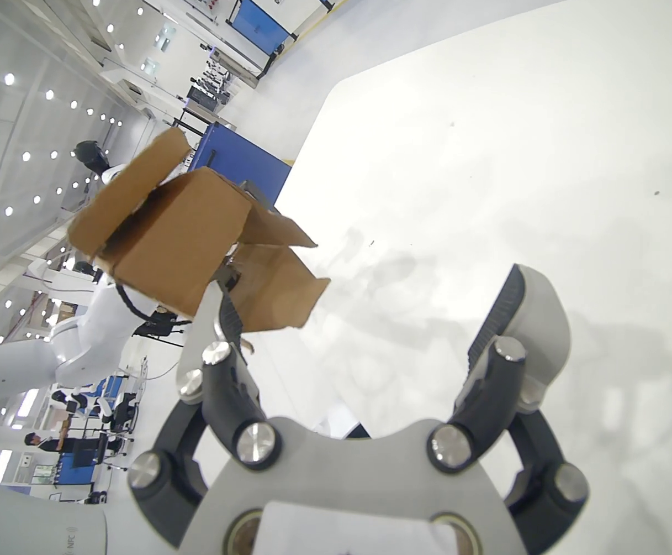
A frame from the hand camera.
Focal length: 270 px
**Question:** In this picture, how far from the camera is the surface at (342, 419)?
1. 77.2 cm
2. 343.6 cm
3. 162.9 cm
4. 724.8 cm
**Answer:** 1.

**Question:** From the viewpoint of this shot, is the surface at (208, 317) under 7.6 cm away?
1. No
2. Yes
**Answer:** 1.

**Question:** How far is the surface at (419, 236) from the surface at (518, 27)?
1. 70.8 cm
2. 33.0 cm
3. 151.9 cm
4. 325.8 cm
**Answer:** 2.

